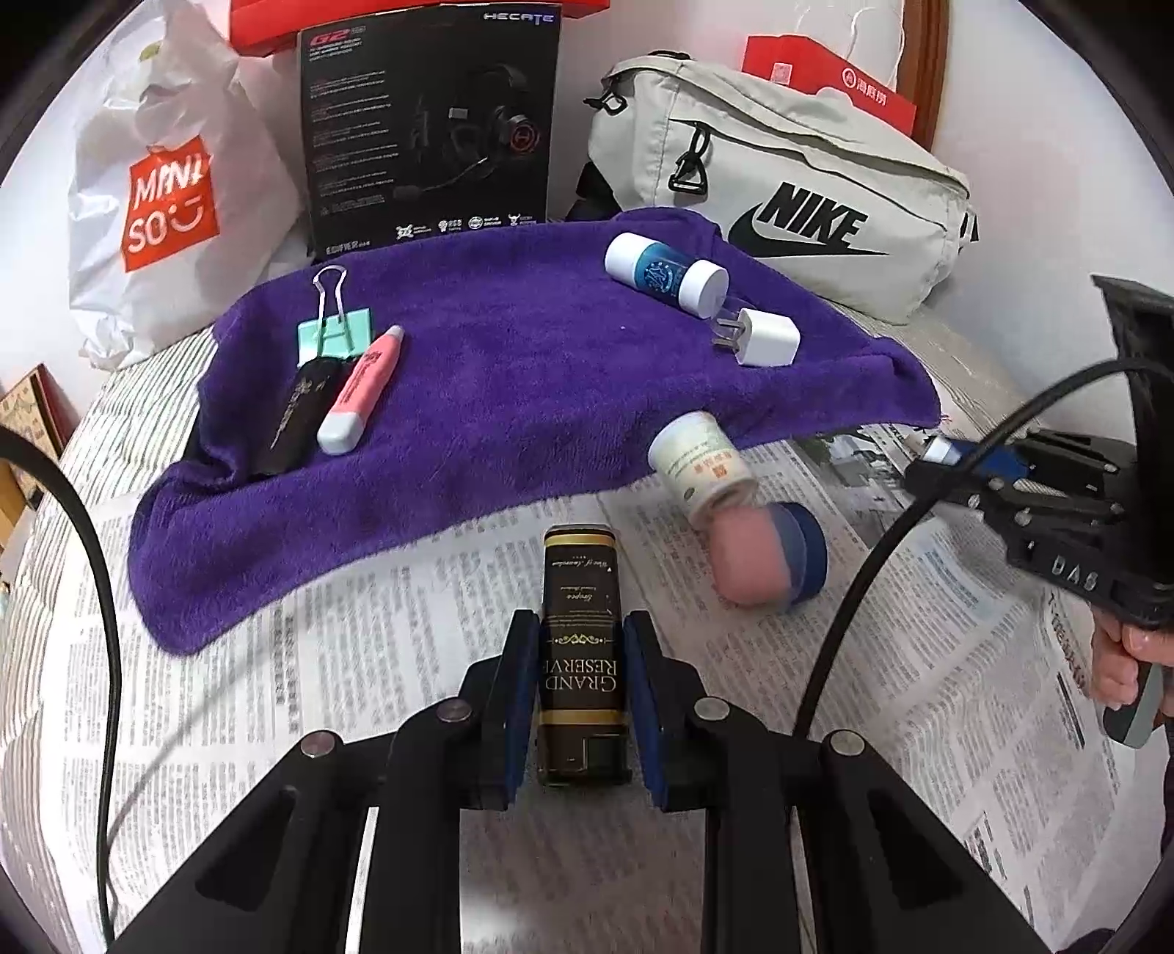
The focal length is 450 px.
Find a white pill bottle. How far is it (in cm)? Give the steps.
Position in the image: (698, 470)
Endpoints: (670, 490), (733, 445)
Span in the image = sqrt((733 - 670)**2 + (490 - 445)**2) = 77 px
Real span ~ 2.6 cm
Distance from the camera = focal length * real span / span in the image = 450 * 2.6 / 77 = 15.2 cm
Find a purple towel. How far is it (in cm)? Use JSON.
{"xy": [514, 382], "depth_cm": 19.5}
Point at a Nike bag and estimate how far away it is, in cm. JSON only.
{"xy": [793, 199], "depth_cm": 26.8}
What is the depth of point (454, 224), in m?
0.327
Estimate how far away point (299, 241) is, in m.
0.281
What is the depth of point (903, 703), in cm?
11.3
